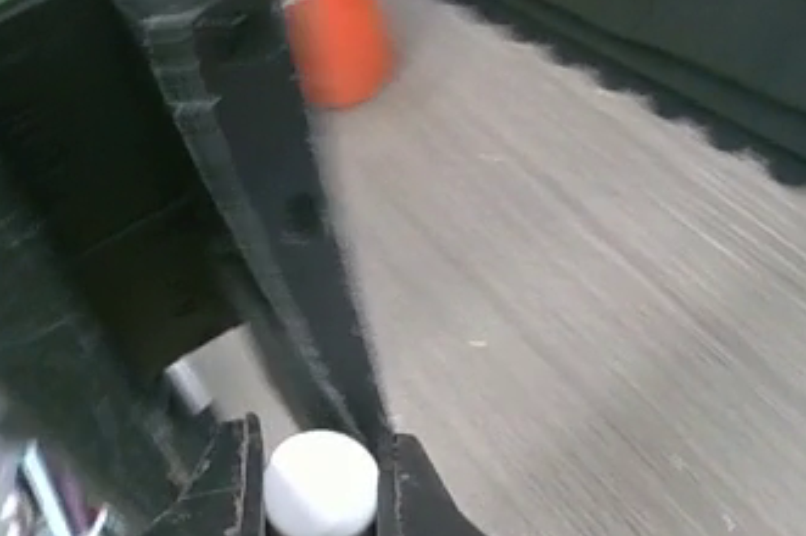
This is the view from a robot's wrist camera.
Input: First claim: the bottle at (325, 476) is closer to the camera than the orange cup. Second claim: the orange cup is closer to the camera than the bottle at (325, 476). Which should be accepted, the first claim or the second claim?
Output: The first claim
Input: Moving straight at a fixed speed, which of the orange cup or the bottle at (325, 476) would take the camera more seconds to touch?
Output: The orange cup
